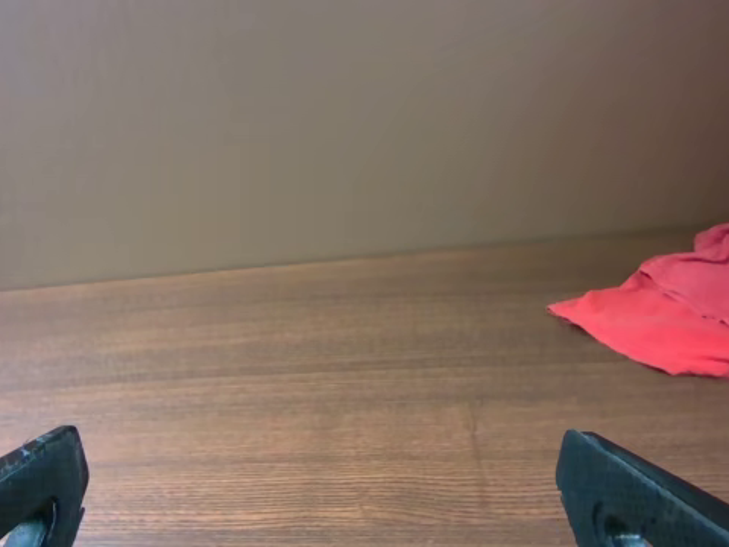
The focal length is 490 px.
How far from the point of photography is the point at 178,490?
0.323 meters

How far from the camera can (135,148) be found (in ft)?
1.835

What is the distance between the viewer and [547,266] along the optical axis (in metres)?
0.564

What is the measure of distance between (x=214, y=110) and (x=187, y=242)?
6.83 inches

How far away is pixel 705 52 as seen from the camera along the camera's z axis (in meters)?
0.521

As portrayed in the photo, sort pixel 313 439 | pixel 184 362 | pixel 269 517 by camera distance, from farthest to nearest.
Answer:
pixel 184 362 → pixel 313 439 → pixel 269 517

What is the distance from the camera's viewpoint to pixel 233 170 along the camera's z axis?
1.886 ft

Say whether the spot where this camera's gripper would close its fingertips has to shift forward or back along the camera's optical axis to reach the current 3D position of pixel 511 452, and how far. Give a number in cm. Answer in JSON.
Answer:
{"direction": "forward", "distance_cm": 23.8}

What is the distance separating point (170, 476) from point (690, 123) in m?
0.618

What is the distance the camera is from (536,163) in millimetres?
577

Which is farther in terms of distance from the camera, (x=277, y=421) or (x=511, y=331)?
(x=511, y=331)

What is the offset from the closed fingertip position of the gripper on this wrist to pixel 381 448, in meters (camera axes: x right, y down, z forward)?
(0.018, 0.087, 0.249)

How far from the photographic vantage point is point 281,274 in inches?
24.14

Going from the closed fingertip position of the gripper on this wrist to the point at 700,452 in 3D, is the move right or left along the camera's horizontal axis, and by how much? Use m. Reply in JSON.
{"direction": "right", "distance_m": 0.218}

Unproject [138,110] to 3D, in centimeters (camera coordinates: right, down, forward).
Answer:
(-25.5, -18.5, 53.8)

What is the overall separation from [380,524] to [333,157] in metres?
0.399

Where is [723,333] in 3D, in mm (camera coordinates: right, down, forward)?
(293, 49, 420)

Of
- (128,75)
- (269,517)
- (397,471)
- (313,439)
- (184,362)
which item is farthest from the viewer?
(128,75)

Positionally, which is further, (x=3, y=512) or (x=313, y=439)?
(x=313, y=439)

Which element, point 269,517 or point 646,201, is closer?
point 269,517

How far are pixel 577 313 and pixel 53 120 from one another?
1.961 ft

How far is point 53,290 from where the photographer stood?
24.85 inches

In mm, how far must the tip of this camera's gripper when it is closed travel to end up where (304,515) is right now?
237

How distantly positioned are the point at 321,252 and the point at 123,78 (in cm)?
30.1

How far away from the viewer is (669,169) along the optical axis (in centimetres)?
58.2

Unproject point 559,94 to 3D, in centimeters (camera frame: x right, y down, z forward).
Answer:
(20.8, -19.2, 54.0)

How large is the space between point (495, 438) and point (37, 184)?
1.935ft
